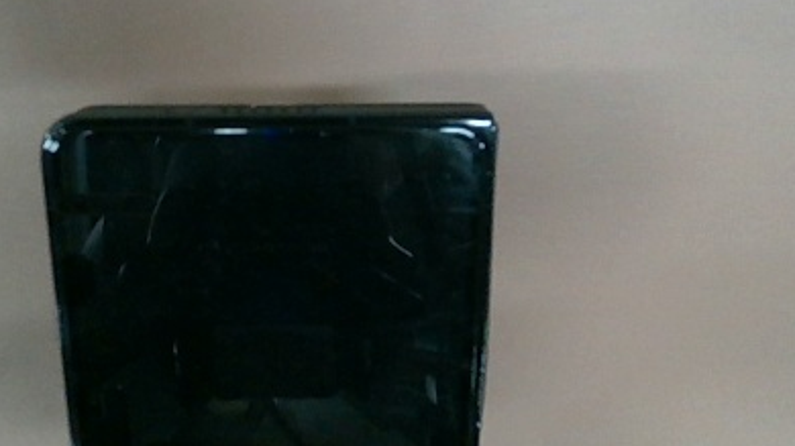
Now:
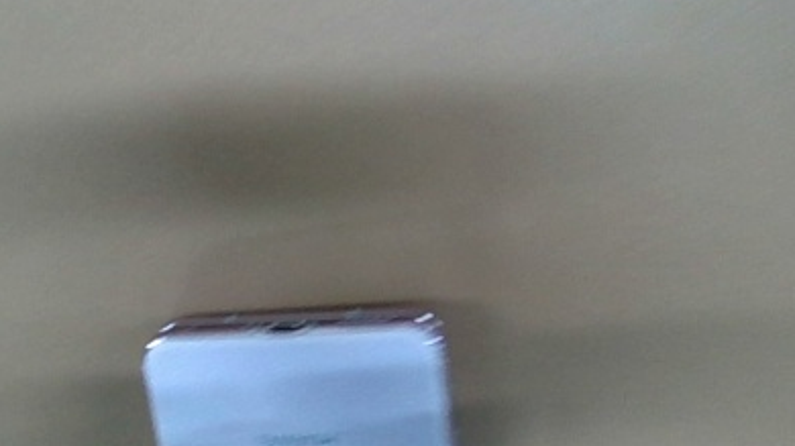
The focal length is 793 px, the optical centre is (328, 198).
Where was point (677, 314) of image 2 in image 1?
out of view
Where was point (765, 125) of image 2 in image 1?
out of view
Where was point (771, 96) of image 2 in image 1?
out of view
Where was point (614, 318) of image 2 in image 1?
out of view
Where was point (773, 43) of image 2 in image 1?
out of view
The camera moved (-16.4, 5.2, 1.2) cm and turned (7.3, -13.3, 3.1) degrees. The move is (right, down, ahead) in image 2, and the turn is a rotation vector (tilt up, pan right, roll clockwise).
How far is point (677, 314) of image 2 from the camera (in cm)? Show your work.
Match in image 1: out of view, so can't triangulate
Depth ≈ 18.9 cm
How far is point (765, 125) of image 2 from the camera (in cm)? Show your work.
Match in image 1: out of view, so can't triangulate
Depth ≈ 17.5 cm
